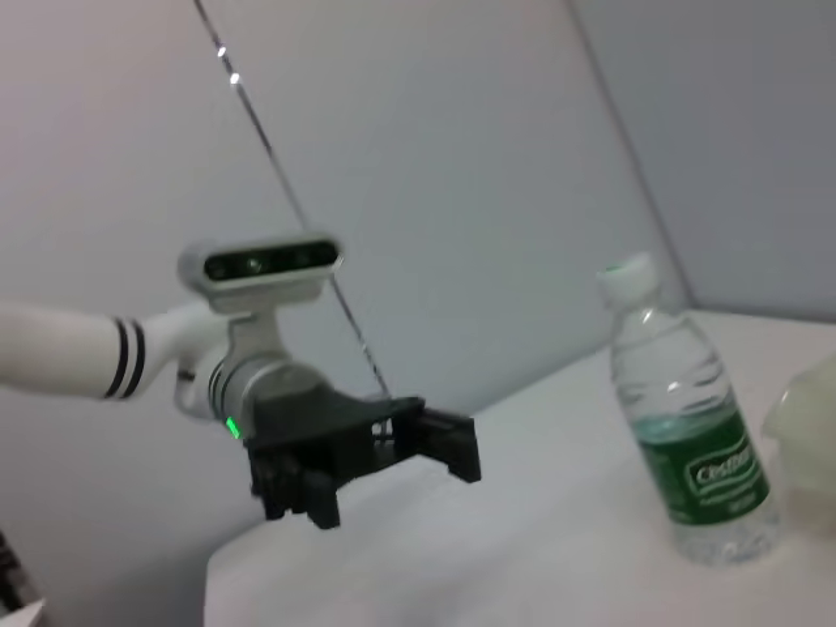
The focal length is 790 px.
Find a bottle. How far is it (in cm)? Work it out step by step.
Location: (672, 384)
Endpoints: (624, 263), (741, 562)
Span in the image = √((741 − 624)² + (562 − 263)²) = 321 px
Actual span ≈ 17.5 cm
Depth = focal length × actual span ÷ span in the image = 790 × 17.5 ÷ 321 = 43.1 cm
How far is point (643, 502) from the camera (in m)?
0.55
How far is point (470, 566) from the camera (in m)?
0.56
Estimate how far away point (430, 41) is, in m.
0.84
